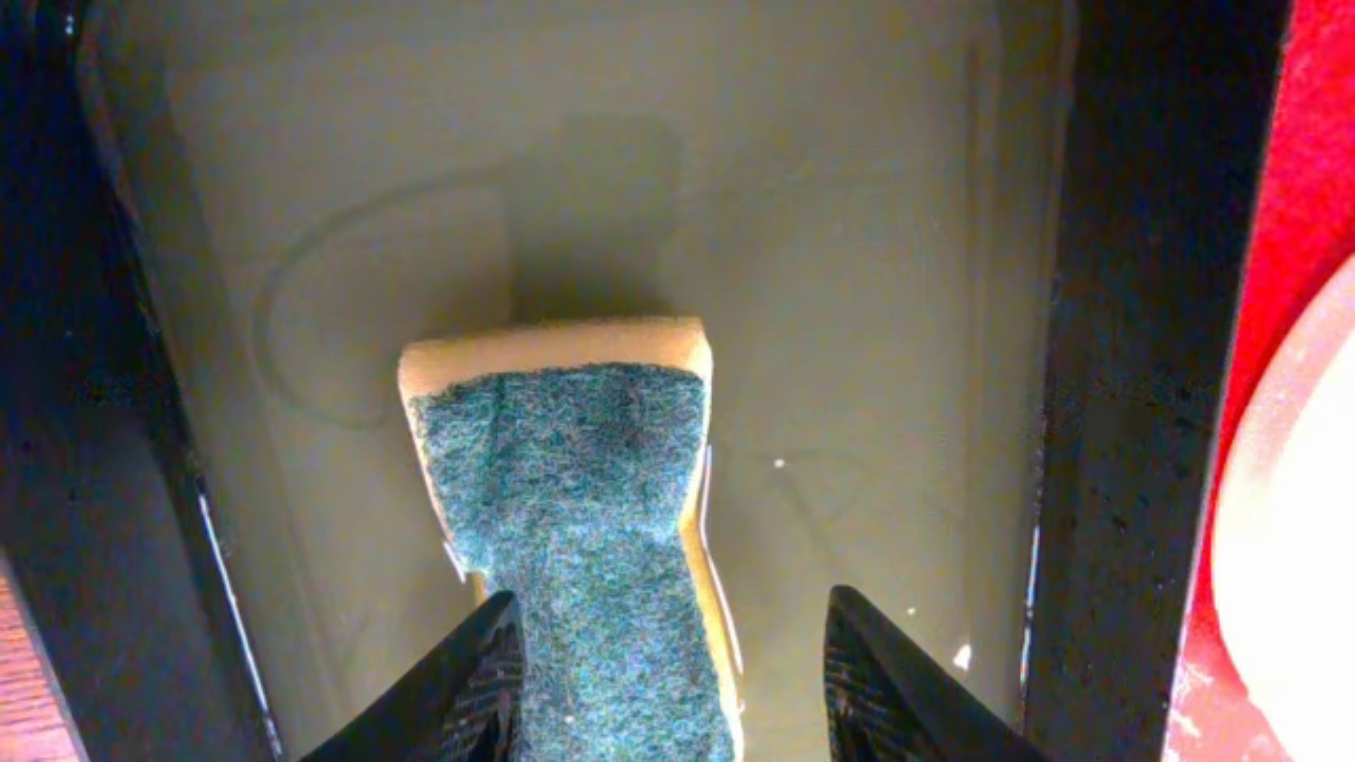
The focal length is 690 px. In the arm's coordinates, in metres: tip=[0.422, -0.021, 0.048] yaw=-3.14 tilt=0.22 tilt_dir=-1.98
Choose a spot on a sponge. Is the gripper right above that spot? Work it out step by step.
Sponge: pixel (583, 509)
Going straight down, the gripper lands at: (659, 533)
Error right in the image ≈ -0.014 m
Error up in the image ≈ 0.006 m
Image right, in the arm's axes = (cos(yaw), sin(yaw)) = (cos(-3.14), sin(-3.14)) = (-1.000, -0.002)
Image up, in the arm's axes = (-sin(yaw), cos(yaw)) = (0.002, -1.000)
Move = error right * image right + error up * image up = -0.014 * (-1.000, -0.002) + 0.006 * (0.002, -1.000) = (0.014, -0.006) m
Target = tip + move = (0.422, -0.021) + (0.014, -0.006) = (0.436, -0.027) m
Distance to move = sqrt(0.014^2 + (-0.006)^2) = 0.015 m
Lined up (within 0.02 m)? 0.015 < 0.02, so yes
